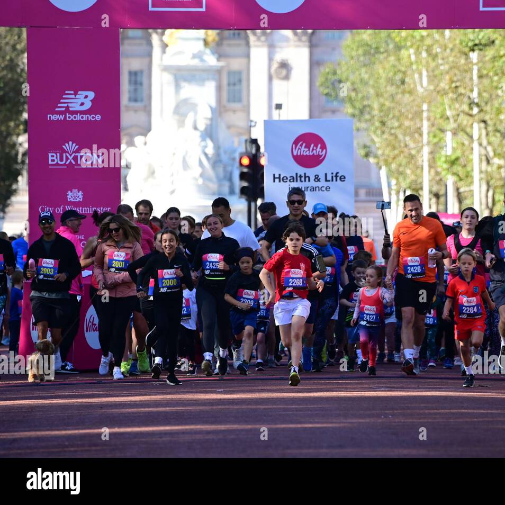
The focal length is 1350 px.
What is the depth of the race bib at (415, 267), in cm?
1543.8
